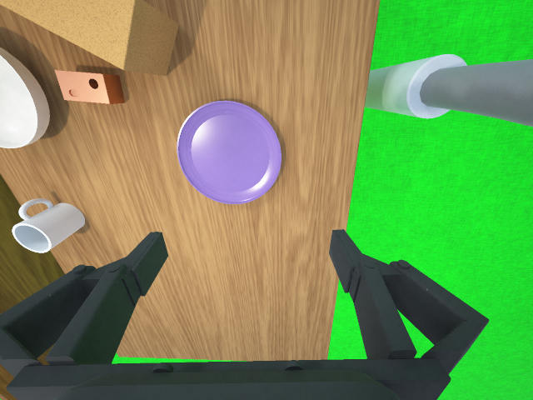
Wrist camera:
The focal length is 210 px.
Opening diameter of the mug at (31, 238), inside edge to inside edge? 2.5 in
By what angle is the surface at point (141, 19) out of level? 90°
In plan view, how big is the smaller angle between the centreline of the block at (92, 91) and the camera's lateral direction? 4°
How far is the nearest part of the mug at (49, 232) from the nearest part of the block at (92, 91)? 9.3 in
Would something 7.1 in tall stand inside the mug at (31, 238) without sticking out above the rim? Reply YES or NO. NO
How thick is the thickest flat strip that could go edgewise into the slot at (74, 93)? 0.4 in
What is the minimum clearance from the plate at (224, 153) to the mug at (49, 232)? 11.4 in
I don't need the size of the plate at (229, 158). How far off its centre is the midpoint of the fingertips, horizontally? 3.3 in
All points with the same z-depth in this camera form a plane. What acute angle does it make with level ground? 27°
